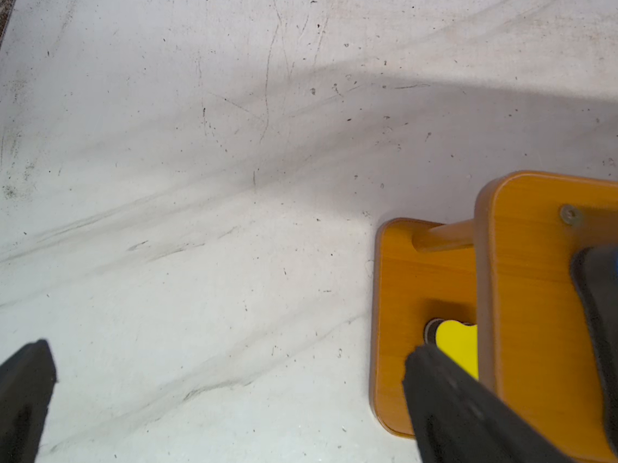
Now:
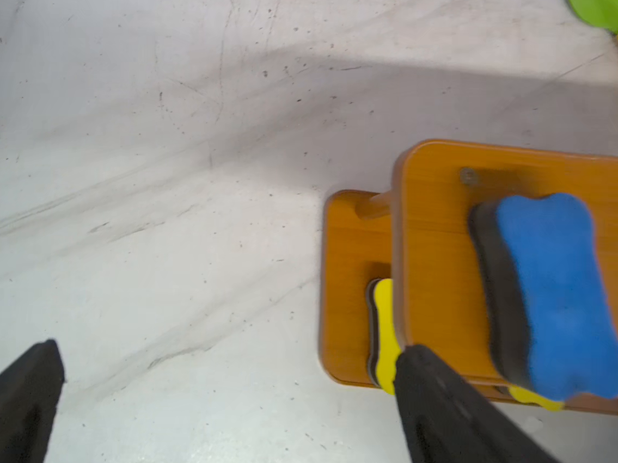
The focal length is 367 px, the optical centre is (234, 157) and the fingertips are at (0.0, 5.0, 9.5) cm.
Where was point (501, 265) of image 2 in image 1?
out of view
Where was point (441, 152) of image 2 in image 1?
[536, 185]
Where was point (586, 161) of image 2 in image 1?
out of view
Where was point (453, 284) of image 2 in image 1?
[556, 343]
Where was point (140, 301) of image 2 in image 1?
[178, 326]
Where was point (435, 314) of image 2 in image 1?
[533, 377]
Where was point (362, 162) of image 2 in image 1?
[419, 189]
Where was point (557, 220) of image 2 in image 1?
out of view
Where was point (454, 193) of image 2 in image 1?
[554, 235]
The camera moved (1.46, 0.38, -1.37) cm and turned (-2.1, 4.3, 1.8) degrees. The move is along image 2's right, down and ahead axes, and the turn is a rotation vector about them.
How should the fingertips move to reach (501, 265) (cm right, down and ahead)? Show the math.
Match in image 1: out of view, so can't triangulate
Depth ≈ 14.6 cm
Right of the camera ≈ 10.6 cm
Down from the camera ≈ 4.1 cm
From the fingertips = (right, down, depth) − fingertips = (10.6, 4.1, 14.6) − (0.0, 5.0, 9.5) = (10.6, -0.9, 5.1) cm
Between the fingers? no
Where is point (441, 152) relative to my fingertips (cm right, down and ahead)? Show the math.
Match in image 1: (536, 185)
Lens distortion: small
Corrected for the turn = (536, 185) rotated by (2.1, -4.3, -1.8) degrees = (492, 162)
Parallax in x = 492 − 441 = 51 px
Pixels from centre = 492 − 234 = 258 px
Depth = (focal length × move right − pixels from centre × move ahead) / parallax = (367 × 1.46 − 258 × (-1.37)) / 51 = (535.82 − (-353.46)) / 51 = 889.28 / 51 = 17.4 cm
Right of the camera = (x − centre x) × depth / focal length = (441 − 234) × 17.4 / 367 = 9.8 cm
Down from the camera = (y − centre y) × depth / focal length = (152 − 157) × 17.4 / 367 = -0.2 cm
From the fingertips = (right, down, depth) − fingertips = (9.8, -0.2, 17.4) − (0.0, 5.0, 9.5) = (9.8, -5.2, 7.9) cm
Between the fingers? no
